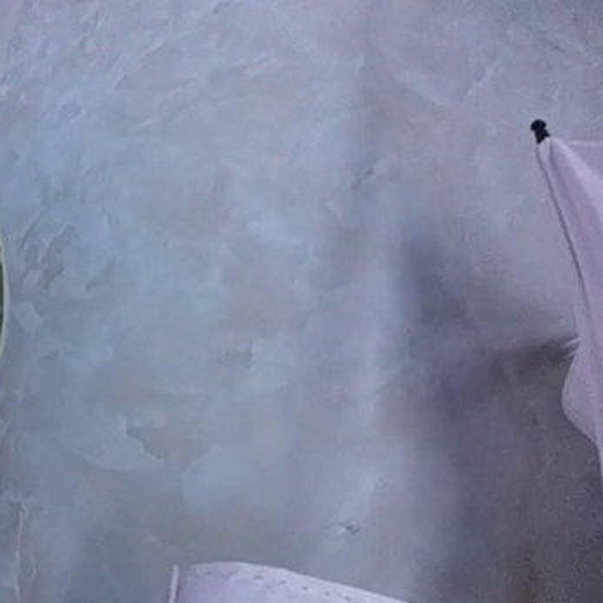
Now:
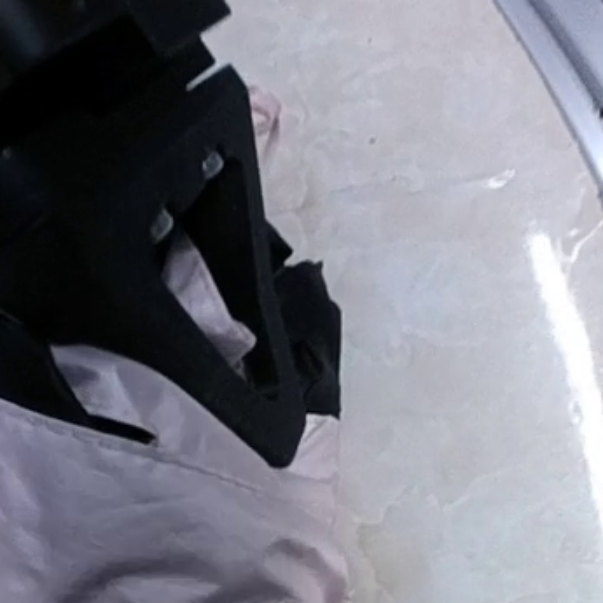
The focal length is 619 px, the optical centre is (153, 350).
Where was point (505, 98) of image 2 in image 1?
out of view
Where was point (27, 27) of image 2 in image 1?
moved
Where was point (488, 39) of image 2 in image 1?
out of view
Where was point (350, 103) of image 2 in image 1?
out of view
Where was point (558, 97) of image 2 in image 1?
out of view
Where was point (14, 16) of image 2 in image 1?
moved
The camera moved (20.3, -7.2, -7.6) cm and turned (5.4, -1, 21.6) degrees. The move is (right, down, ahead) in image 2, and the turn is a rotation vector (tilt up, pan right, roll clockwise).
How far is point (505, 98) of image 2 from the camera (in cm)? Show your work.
Match in image 1: out of view, so can't triangulate
Depth by eye ≈ 16.2 cm
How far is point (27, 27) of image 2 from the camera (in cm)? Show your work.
Match in image 1: it moved, so can't triangulate
Depth by eye ≈ 6.0 cm
